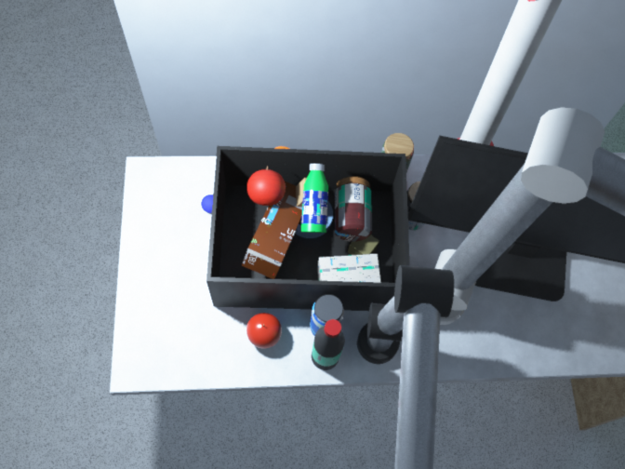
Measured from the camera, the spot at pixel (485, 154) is 123 cm away.
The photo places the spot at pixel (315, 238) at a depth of 160 cm.
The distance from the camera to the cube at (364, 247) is 155 cm.
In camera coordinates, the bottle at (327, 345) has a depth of 134 cm.
